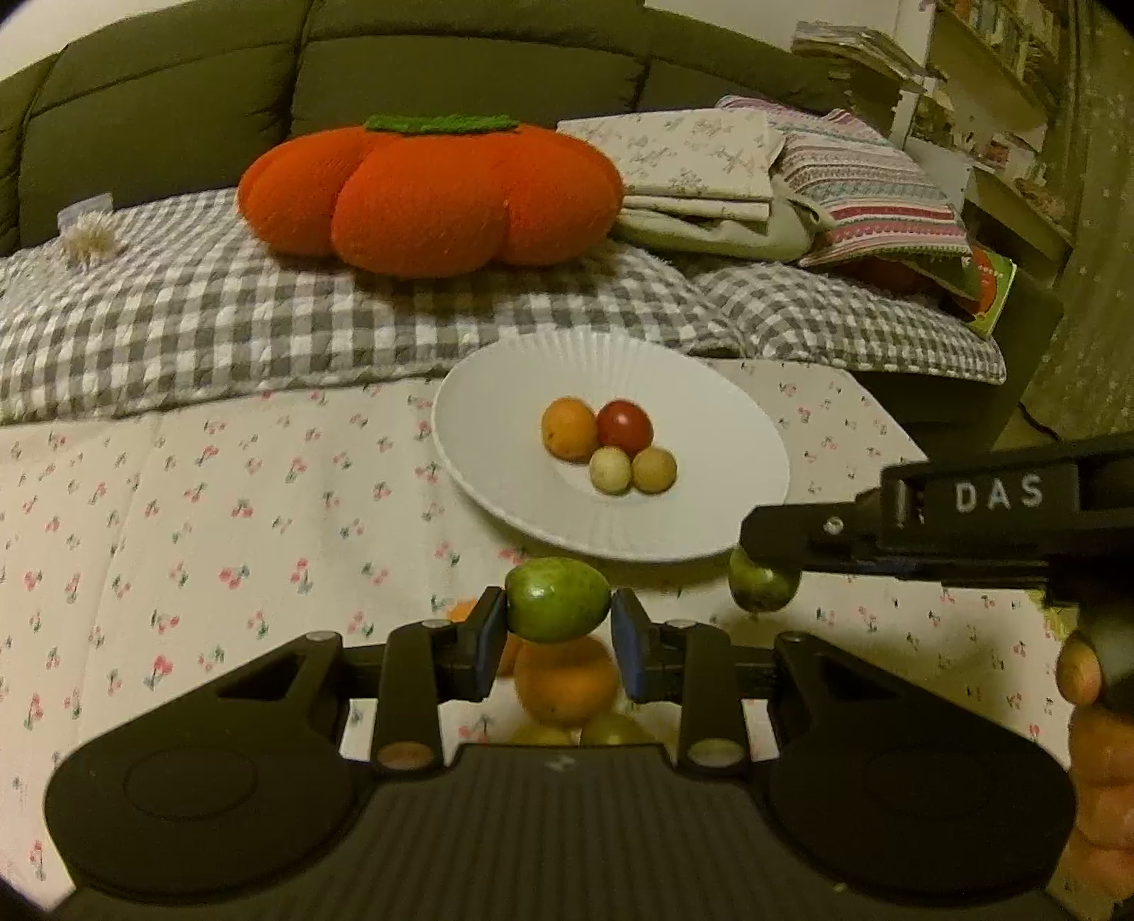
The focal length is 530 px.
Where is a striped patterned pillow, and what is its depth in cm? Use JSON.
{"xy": [887, 209], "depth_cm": 53.1}
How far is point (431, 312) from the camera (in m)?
0.38
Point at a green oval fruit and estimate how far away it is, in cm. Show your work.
Location: (557, 596)
Edge pixels: (557, 557), (557, 642)
Size in the image = 642 - 557 = 85 px
True size ≈ 2.5 cm
Distance from the camera = focal length * true size / size in the image = 530 * 2.5 / 85 = 15.6 cm
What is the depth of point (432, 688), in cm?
7.9
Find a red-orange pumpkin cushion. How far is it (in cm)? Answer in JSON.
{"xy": [391, 202], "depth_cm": 31.4}
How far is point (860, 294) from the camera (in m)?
0.57
